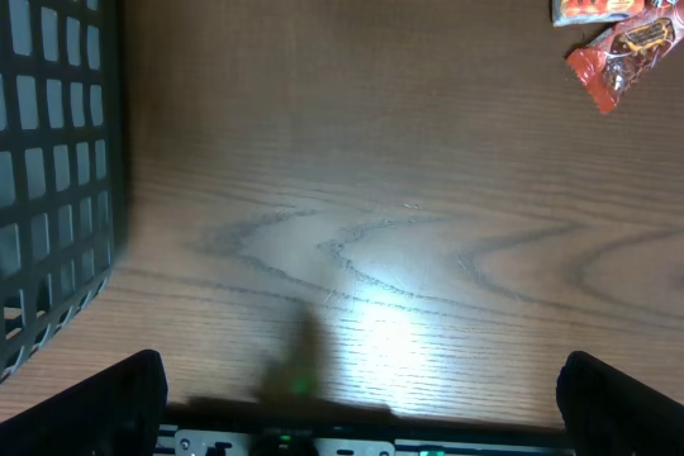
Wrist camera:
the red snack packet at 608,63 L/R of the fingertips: right
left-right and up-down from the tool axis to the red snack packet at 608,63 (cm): right by 18 and up by 5
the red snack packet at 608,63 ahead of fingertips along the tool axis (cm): 25
